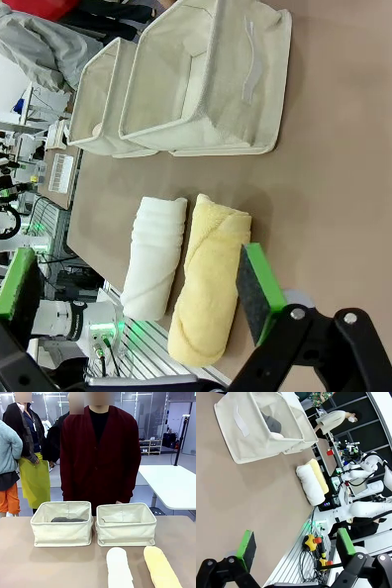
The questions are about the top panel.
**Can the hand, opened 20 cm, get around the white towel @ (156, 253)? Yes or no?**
Yes.

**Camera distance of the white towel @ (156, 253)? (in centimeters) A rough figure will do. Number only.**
57

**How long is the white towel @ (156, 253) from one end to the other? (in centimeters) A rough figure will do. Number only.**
20

